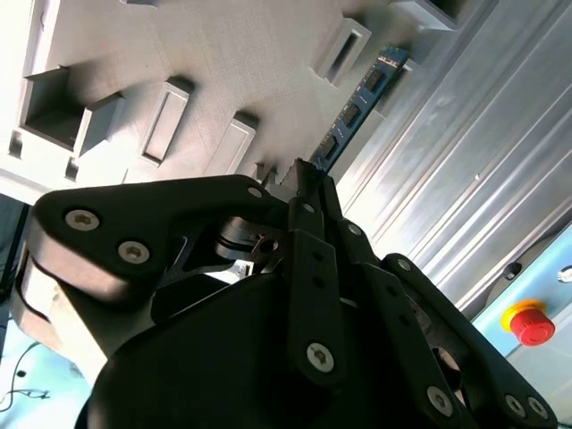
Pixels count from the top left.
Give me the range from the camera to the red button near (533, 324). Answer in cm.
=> 26.9cm
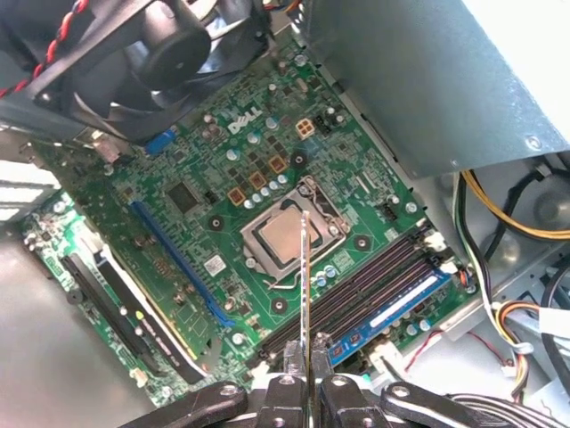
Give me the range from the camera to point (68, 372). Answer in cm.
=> 22.0cm
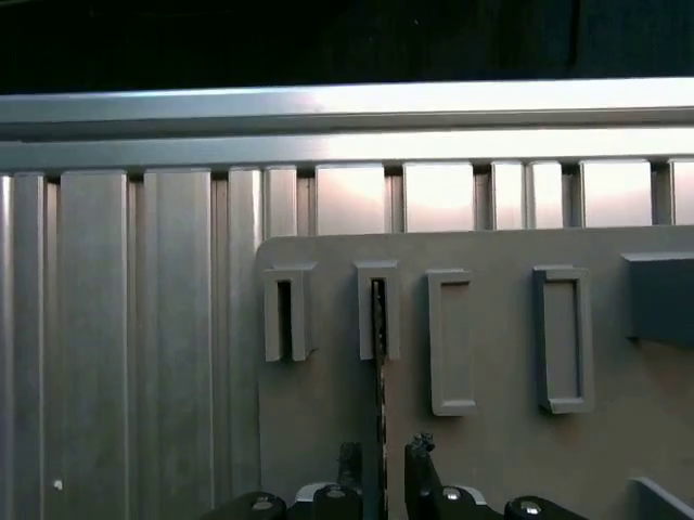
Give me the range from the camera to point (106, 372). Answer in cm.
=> 19.4cm
